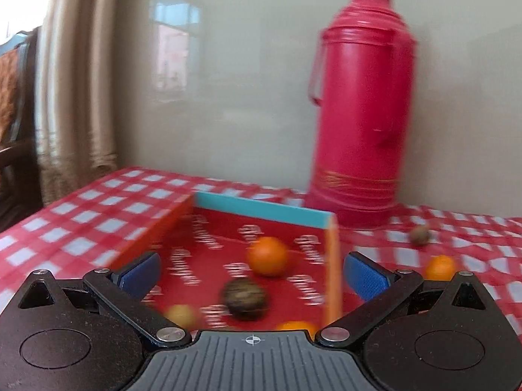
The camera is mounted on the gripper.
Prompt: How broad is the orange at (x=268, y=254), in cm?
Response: Around 4.2 centimetres, I'd say.

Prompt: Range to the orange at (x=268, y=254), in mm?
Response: I'd estimate 265 millimetres.

